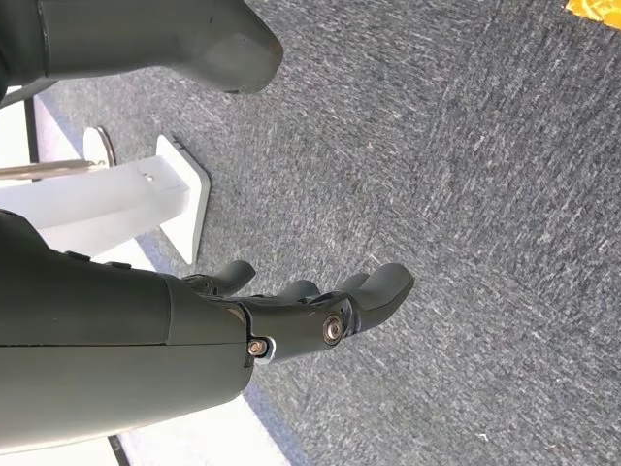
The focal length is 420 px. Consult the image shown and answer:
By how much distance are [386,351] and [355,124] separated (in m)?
0.406

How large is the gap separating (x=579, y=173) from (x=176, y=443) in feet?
5.267

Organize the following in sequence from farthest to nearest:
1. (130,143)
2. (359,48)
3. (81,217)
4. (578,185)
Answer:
(130,143) → (81,217) → (359,48) → (578,185)

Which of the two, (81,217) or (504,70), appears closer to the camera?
(504,70)

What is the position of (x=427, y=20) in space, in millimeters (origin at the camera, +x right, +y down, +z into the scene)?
(161, -293, 585)

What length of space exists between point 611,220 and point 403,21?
37.9 centimetres

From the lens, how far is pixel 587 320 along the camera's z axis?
1.680 ft

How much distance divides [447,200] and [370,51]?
26.4 cm

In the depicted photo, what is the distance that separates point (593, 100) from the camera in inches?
18.32

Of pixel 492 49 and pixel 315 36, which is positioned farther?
pixel 315 36

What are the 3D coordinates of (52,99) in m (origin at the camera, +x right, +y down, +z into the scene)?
(-1.350, -0.700, 2.118)

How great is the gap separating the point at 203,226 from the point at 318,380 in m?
0.535

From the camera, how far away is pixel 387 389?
0.776 metres

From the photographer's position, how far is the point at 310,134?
0.797m

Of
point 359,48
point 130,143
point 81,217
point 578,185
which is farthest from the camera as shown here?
point 130,143

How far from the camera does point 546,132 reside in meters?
0.504

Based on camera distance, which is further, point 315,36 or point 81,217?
point 81,217

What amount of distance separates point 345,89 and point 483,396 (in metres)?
0.533

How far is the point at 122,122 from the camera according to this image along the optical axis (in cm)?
147.8

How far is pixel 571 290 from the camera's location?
1.700ft

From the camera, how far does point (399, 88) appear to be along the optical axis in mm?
636

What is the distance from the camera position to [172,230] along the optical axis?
1.280 m

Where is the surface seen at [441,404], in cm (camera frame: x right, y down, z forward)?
(21.5, 28.3, 69.4)
